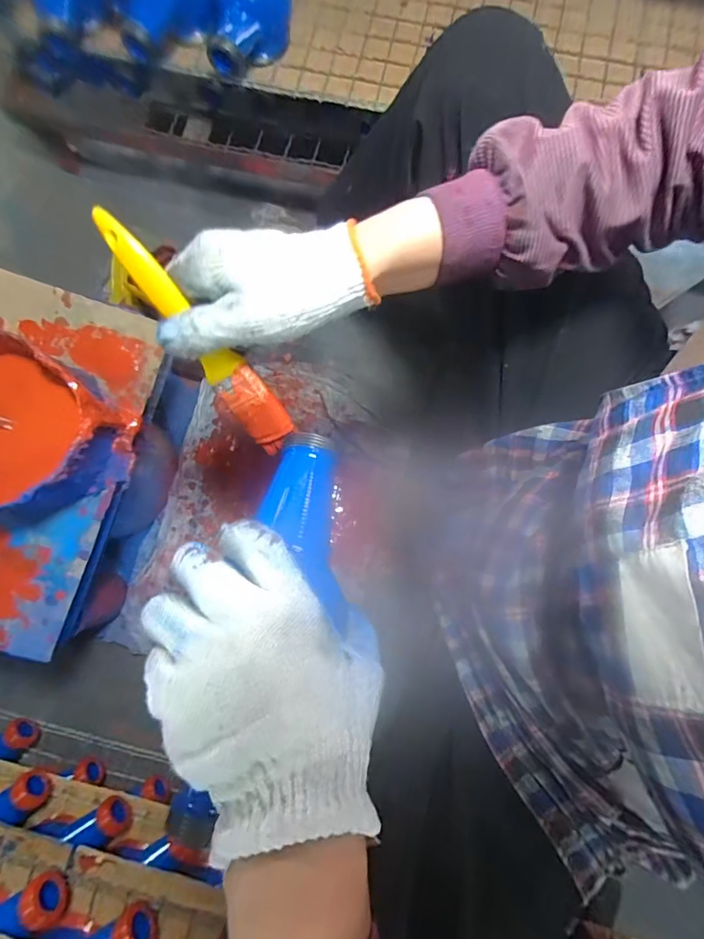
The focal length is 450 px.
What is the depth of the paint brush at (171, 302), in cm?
29.2
